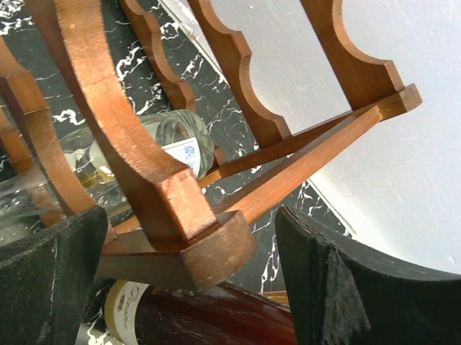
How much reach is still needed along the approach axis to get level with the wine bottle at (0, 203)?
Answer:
0.063 meters along the approach axis.
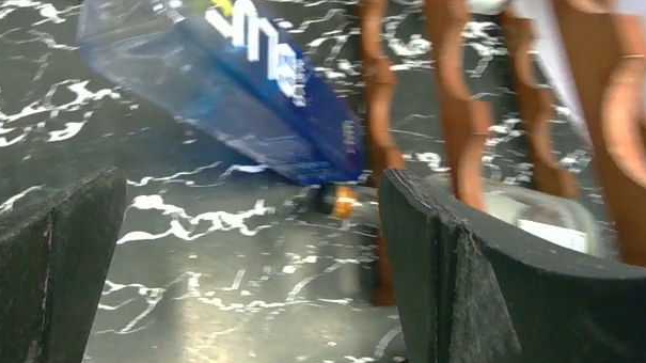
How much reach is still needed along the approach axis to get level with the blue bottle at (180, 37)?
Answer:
0.057 meters along the approach axis.
